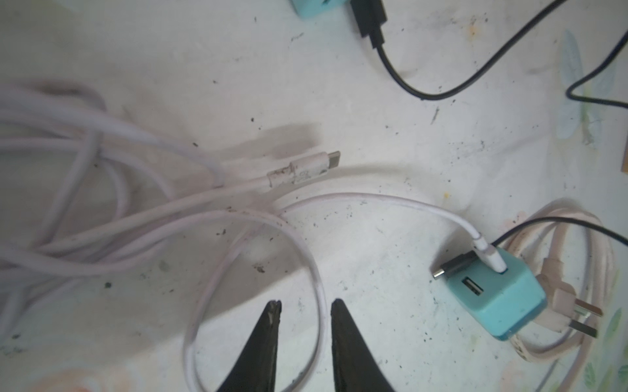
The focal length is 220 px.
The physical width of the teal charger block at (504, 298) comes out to 41mm.
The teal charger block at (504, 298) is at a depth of 128mm.
